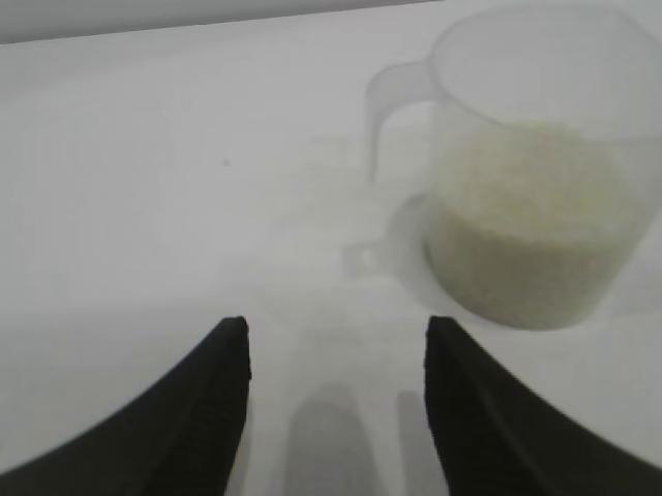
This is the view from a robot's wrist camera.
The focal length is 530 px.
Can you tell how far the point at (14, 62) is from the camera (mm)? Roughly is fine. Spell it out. three hundred ten millimetres
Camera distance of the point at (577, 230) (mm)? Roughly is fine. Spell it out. one hundred thirty-one millimetres
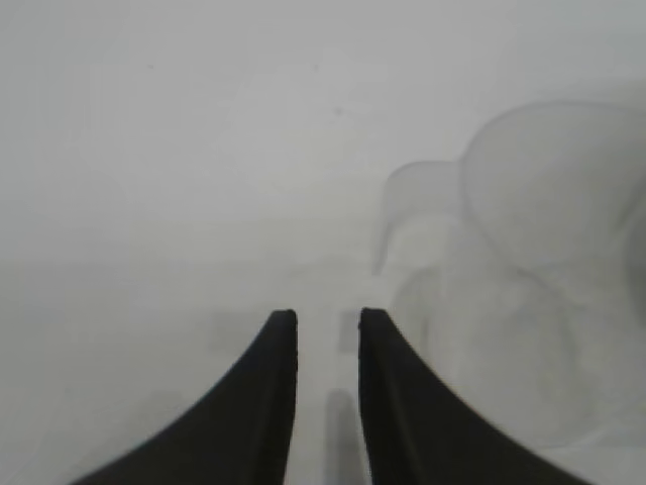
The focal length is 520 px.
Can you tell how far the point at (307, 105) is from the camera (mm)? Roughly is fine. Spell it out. two hundred sixty-eight millimetres
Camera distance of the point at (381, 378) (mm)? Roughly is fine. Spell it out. eighty-nine millimetres
